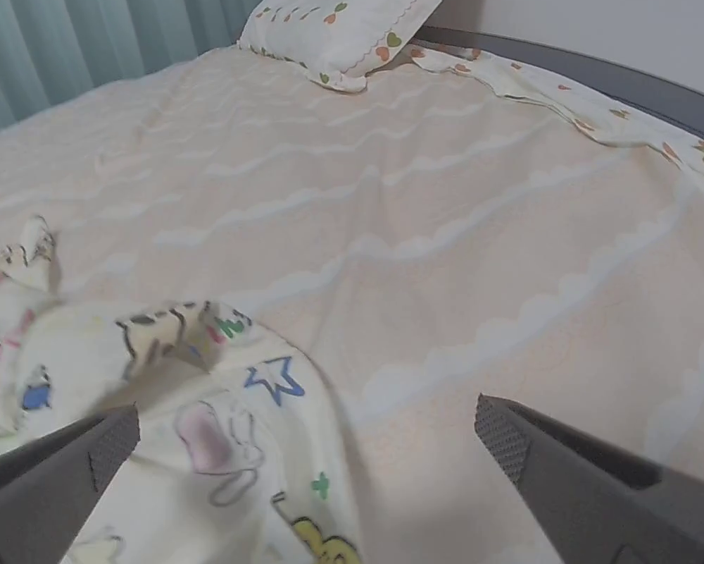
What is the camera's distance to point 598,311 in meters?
0.163

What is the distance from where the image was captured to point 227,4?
1.109 metres

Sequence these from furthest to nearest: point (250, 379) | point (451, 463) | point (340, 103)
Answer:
1. point (340, 103)
2. point (250, 379)
3. point (451, 463)

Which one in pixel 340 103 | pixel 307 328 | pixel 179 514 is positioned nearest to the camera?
pixel 179 514

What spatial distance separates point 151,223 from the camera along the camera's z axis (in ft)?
0.799

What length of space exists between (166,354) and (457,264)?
5.87 inches

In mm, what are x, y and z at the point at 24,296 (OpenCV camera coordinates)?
(-159, 13, 137)

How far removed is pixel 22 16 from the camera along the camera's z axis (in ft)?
2.354

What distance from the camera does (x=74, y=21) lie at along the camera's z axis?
2.725ft

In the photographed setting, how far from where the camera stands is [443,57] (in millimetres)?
483

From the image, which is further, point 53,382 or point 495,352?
point 495,352

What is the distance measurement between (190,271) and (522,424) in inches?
7.26

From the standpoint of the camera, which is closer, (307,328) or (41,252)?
(307,328)

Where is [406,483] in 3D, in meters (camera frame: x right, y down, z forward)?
(0.020, 0.068, 0.119)

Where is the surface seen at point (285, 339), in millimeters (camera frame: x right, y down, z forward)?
(-30, 26, 164)

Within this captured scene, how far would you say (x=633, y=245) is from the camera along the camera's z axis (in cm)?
18.9

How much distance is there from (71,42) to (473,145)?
4.635 ft

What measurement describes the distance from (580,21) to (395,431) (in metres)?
0.554

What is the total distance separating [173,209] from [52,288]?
0.107 m

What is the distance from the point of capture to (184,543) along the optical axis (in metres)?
0.095

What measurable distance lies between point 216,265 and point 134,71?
4.391ft

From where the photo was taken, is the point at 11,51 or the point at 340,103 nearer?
the point at 340,103

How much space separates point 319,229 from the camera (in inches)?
8.76
